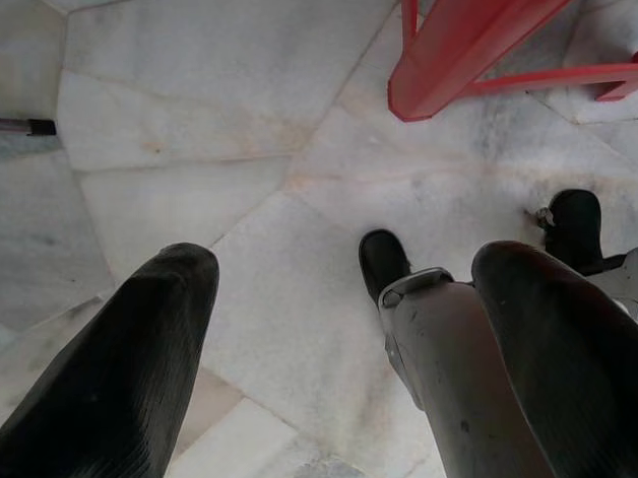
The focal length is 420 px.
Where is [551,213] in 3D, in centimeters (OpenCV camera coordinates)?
(35.0, -3.8, 62.0)

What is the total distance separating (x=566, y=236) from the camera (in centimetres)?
60.6

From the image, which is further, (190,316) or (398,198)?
(398,198)

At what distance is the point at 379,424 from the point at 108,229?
537 mm

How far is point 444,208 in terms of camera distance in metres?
0.632

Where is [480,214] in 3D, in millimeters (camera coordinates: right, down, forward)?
(246, -37, 631)

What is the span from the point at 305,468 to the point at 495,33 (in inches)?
26.52

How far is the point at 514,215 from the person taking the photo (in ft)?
2.064

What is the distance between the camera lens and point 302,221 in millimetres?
644

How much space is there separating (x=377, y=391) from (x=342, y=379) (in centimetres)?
5.8

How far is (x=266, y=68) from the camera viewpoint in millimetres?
622

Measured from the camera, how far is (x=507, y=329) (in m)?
0.088

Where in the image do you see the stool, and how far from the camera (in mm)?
[450, 57], 387 mm

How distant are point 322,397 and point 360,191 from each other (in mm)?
335

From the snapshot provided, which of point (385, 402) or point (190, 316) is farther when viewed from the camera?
point (385, 402)

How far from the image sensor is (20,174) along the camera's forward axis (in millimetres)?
660

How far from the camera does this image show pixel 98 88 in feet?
2.096
